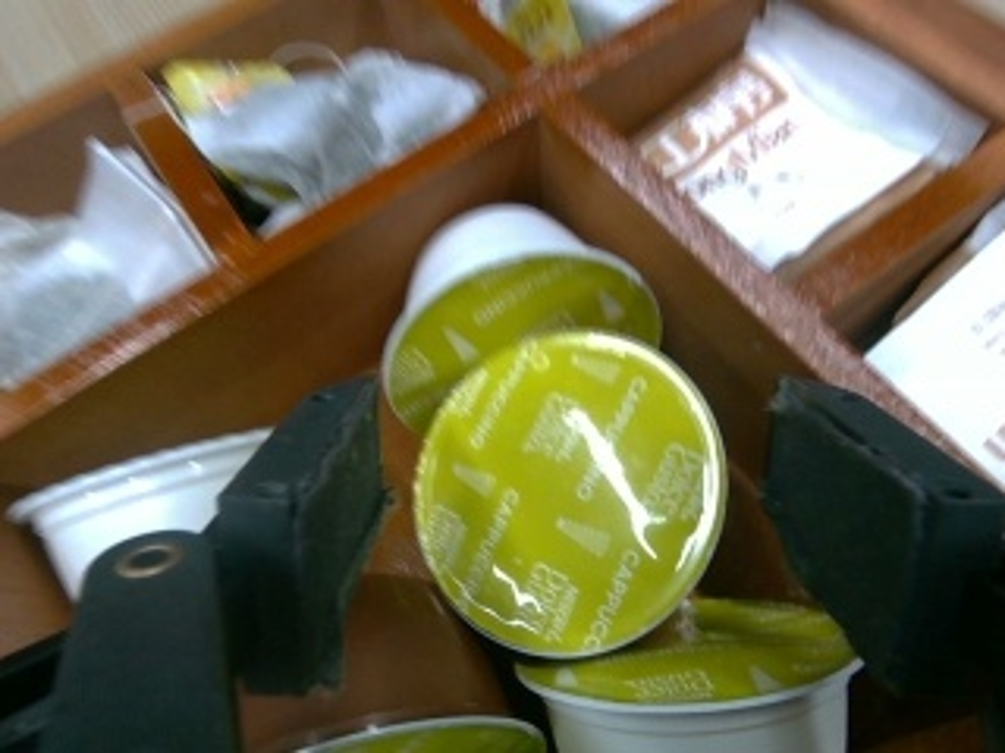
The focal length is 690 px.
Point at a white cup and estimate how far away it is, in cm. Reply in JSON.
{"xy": [133, 503], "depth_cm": 10.2}
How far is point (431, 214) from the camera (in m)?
0.130
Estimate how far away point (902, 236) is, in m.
0.111
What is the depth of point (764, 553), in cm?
12.4
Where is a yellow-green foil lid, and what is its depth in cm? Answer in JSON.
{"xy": [570, 487], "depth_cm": 10.6}
